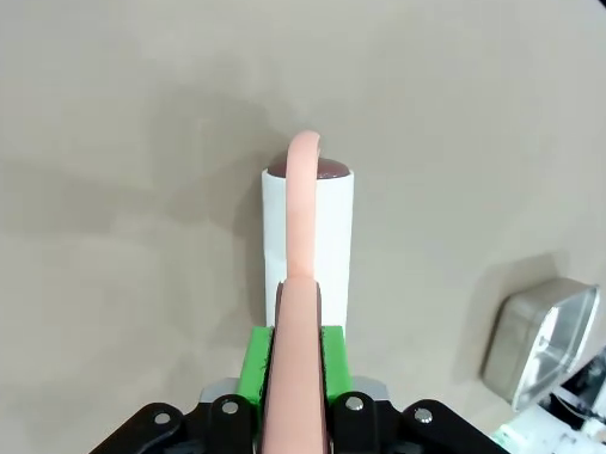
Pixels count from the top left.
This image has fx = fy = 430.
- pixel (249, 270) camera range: 239mm.
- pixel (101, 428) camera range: 213mm.
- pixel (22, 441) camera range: 187mm.
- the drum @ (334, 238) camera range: 198mm.
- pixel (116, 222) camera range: 192mm.
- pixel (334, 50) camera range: 231mm.
